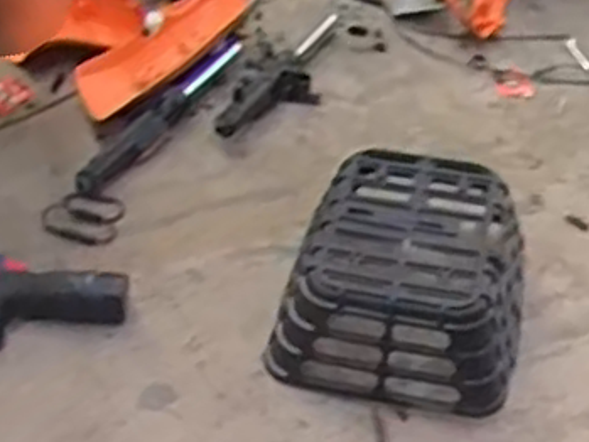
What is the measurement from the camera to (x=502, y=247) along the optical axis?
1.076 m

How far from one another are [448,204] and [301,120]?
0.292 metres

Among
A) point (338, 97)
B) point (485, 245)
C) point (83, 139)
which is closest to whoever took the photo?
point (485, 245)

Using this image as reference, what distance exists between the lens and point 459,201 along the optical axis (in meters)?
1.080

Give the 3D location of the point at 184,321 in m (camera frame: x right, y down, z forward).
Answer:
(-0.114, 0.105, 1.040)

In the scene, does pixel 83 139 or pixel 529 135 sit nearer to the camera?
pixel 83 139

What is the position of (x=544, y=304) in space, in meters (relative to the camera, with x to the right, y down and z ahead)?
(0.288, 0.096, 1.142)

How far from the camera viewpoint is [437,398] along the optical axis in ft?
3.265

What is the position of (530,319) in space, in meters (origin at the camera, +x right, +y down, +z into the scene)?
(0.266, 0.111, 1.116)

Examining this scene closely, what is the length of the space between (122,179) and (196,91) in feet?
0.551

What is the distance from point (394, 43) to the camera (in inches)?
56.64

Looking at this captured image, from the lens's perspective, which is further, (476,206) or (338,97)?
(338,97)

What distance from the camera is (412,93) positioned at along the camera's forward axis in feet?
4.549

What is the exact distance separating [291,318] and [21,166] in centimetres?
36.3

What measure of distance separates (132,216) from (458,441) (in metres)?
0.439

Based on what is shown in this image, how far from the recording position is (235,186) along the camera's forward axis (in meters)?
1.214

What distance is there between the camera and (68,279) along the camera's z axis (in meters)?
1.015

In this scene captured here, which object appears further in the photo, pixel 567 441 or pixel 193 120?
pixel 193 120

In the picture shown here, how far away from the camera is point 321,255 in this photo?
3.295ft

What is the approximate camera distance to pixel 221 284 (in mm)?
1086

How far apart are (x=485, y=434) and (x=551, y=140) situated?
50.9 centimetres

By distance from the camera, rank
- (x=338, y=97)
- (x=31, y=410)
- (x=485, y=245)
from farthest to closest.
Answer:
(x=338, y=97), (x=485, y=245), (x=31, y=410)

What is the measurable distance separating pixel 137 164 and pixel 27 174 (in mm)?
129
